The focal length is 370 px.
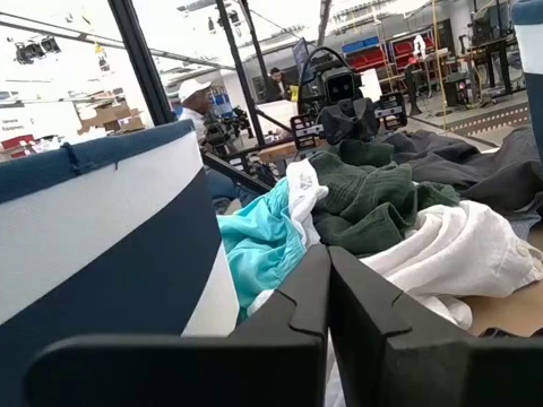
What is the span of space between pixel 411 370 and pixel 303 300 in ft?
0.081

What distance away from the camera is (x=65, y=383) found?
35 millimetres

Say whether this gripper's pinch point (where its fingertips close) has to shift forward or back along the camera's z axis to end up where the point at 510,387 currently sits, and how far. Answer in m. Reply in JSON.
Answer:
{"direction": "back", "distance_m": 0.075}

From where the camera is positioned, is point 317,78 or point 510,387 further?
point 317,78

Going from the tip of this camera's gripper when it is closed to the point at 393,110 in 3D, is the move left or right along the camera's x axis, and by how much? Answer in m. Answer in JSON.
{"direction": "right", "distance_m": 0.184}

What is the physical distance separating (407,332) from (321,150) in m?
0.552

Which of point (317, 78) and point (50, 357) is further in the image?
point (317, 78)

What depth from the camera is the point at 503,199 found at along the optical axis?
17.80 inches

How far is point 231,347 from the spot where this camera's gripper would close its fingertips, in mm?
77

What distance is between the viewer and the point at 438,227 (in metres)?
0.348

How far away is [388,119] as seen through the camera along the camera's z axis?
0.598 meters

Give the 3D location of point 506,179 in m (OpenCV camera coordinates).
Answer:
(0.316, -0.033, 0.470)

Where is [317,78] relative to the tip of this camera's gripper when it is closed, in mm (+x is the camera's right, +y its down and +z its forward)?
(64, -237, 526)

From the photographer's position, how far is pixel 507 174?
1.546ft

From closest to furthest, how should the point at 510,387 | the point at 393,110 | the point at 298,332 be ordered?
the point at 510,387 < the point at 298,332 < the point at 393,110

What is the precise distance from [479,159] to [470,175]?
0.103 metres

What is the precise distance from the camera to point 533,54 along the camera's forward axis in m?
0.158

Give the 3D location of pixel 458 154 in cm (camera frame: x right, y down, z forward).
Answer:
(31.9, -8.4, 60.1)

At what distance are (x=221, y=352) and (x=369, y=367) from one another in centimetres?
4.5

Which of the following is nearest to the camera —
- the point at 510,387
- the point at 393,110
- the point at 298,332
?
the point at 510,387

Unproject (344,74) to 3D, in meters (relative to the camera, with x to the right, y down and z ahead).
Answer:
(0.121, -0.214, 0.597)

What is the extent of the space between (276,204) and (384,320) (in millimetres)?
433

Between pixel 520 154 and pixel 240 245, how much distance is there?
41.1cm

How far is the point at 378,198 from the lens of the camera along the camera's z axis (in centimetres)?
43.5

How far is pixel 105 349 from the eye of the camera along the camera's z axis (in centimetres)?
3.4

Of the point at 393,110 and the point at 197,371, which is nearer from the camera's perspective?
the point at 197,371

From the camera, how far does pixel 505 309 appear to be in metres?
0.349
